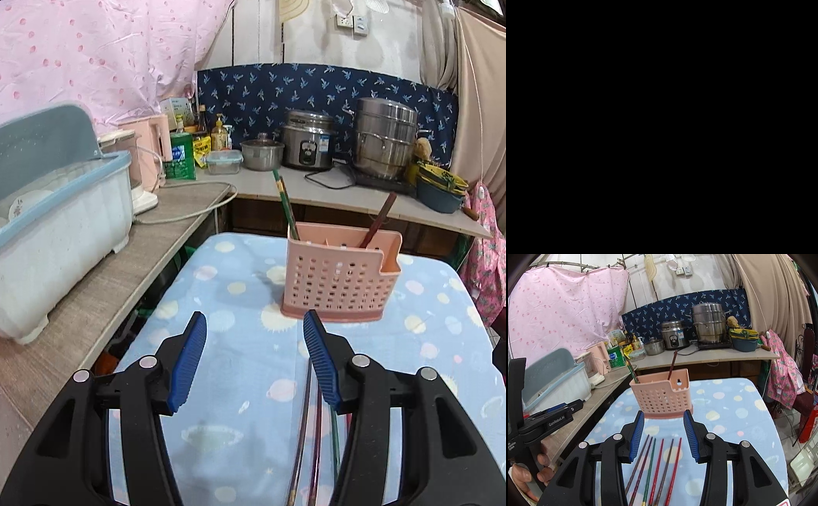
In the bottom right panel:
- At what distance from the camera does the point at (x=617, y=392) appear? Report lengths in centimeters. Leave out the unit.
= 69.3
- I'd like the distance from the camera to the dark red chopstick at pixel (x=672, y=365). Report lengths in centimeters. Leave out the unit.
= 37.3
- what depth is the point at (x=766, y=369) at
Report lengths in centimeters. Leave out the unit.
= 69.1
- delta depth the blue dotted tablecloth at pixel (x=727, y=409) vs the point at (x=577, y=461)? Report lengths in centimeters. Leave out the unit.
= 31.3
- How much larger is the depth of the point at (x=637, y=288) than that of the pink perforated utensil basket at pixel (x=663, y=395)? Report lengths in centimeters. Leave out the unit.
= 72.7
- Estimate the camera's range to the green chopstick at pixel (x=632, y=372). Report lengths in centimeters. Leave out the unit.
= 41.3
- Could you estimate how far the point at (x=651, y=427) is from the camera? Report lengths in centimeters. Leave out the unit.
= 38.5
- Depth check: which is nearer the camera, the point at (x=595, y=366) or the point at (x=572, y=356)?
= point at (x=572, y=356)
